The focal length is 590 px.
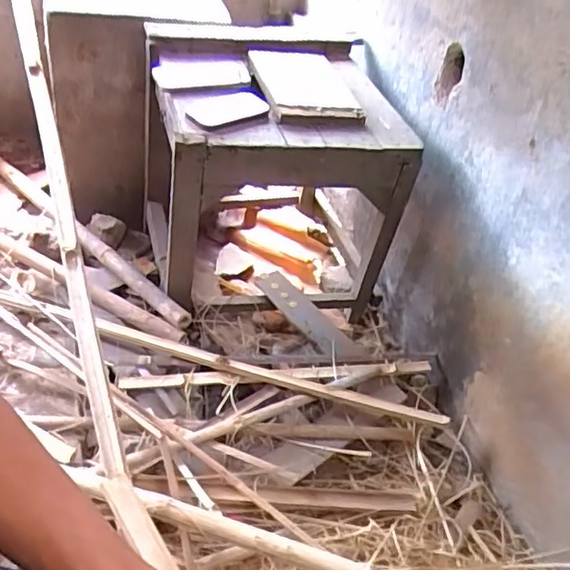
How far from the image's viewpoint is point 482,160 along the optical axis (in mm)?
960

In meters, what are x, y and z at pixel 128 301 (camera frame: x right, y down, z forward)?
(-0.312, 0.033, 1.168)

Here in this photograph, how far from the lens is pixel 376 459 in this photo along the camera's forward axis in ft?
3.290

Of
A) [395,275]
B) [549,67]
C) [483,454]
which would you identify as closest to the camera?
[549,67]

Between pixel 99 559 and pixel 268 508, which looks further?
pixel 268 508

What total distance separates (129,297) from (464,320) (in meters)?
0.644

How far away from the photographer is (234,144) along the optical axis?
3.085 feet

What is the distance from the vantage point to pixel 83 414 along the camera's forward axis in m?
0.987

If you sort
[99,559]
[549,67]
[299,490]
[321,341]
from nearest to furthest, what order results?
[99,559] → [549,67] → [299,490] → [321,341]

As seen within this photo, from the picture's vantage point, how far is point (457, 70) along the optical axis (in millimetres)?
1039

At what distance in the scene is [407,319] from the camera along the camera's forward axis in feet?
3.977

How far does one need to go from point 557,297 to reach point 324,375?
1.383 feet

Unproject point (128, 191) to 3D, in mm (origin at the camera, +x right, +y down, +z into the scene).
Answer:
(-370, -220, 1387)

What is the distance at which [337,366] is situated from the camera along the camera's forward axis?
1098 mm

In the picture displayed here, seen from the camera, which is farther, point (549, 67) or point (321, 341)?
point (321, 341)

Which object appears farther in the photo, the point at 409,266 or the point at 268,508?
the point at 409,266

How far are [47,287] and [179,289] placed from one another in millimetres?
276

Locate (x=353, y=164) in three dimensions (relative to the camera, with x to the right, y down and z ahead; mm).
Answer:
(117, -205, 1001)

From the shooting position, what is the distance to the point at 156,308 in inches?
44.64

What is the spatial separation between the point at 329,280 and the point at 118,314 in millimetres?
487

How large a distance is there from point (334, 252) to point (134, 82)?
58.5 cm

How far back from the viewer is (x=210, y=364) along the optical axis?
3.455 ft

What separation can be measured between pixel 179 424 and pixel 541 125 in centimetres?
71.6
